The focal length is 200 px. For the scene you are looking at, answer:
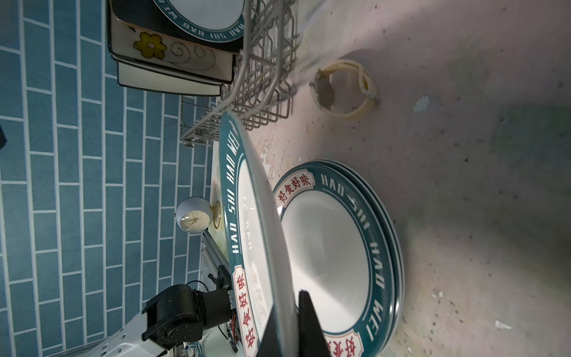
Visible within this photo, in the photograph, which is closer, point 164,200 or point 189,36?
point 189,36

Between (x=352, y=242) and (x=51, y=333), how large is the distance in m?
0.795

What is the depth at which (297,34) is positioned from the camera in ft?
0.896

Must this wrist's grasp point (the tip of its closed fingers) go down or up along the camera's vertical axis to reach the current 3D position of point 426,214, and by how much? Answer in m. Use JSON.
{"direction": "up", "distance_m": 0.031}

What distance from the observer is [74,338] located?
535 mm

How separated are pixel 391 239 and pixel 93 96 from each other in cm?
67.8

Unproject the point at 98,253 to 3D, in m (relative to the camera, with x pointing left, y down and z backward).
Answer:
(0.504, 0.169, -0.533)

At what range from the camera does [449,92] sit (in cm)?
13.7

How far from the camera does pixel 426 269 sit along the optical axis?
0.480 feet

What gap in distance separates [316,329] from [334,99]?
0.666 feet

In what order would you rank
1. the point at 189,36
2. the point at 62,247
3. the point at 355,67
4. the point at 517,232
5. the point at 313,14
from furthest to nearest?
the point at 62,247 → the point at 189,36 → the point at 313,14 → the point at 355,67 → the point at 517,232

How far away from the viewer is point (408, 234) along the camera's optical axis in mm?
157

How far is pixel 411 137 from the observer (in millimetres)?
156

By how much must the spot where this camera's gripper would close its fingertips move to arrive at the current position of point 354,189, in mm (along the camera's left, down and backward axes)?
(-53, -47, -66)

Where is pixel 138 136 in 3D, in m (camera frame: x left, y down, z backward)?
(0.405, -0.123, -0.543)

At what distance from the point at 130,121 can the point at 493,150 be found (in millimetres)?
689

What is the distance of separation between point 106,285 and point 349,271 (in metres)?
0.698

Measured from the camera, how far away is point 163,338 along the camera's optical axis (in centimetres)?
32.5

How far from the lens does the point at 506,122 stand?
0.115 meters

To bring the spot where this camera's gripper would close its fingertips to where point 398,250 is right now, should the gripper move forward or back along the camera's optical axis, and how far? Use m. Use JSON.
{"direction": "forward", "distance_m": 0.048}

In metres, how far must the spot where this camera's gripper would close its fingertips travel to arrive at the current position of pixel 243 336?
0.136

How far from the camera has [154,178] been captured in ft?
1.904

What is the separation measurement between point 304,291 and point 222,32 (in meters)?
0.406

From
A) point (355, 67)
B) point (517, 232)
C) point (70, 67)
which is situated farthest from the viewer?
point (70, 67)

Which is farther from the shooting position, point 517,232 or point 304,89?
point 304,89

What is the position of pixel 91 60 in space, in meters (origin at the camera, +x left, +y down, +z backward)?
(0.458, -0.270, -0.467)

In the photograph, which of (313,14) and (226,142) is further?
(313,14)
